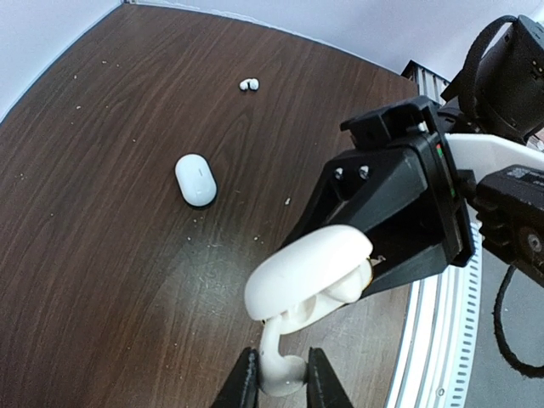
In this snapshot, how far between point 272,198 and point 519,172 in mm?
282

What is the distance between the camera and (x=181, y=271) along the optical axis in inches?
11.54

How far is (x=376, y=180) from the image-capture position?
117 millimetres

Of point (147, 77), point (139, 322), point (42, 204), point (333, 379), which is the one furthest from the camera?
point (147, 77)

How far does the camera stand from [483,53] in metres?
0.124

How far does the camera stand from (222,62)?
0.431 metres

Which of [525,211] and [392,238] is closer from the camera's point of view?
[525,211]

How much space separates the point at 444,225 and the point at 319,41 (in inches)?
20.76

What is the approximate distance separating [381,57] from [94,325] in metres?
0.689

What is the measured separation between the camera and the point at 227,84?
410mm

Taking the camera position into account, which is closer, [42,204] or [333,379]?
[333,379]

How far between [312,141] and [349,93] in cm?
13.7

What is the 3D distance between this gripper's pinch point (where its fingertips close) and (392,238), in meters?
0.085

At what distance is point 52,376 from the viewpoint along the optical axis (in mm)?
214

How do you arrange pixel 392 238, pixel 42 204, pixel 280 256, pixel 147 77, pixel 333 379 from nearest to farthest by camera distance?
pixel 333 379 < pixel 280 256 < pixel 392 238 < pixel 42 204 < pixel 147 77

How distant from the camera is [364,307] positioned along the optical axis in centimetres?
31.0

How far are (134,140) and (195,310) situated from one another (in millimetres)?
237

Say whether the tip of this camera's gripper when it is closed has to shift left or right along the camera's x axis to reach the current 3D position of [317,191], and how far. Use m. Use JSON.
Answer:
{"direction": "right", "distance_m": 0.020}

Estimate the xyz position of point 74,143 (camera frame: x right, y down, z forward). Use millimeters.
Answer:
(-293, -99, 330)

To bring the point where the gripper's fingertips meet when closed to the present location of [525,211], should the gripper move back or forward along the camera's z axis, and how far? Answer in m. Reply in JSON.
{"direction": "back", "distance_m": 0.021}

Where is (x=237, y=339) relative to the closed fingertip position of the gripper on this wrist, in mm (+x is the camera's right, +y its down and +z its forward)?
(-44, 79, 182)

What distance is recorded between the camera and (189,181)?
31.4 centimetres

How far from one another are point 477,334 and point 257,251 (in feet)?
1.081

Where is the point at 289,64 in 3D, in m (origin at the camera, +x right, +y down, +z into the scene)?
(0.018, -0.258, 0.454)

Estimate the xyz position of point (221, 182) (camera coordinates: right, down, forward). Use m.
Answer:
(-0.070, -0.037, 0.343)

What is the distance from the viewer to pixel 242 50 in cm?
45.2

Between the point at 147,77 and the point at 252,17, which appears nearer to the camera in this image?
the point at 147,77
